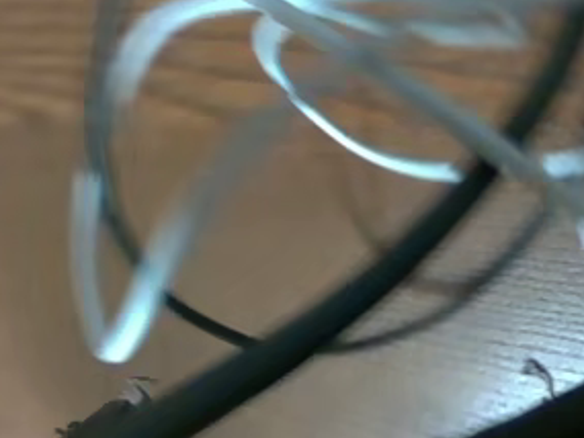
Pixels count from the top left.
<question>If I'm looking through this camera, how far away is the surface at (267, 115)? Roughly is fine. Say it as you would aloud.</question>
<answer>twenty-nine centimetres</answer>
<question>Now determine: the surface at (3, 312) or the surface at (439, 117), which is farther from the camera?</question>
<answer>the surface at (3, 312)</answer>
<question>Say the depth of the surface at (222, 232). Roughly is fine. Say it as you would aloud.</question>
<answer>thirty-one centimetres</answer>
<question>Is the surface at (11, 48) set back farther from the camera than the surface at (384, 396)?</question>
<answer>yes</answer>
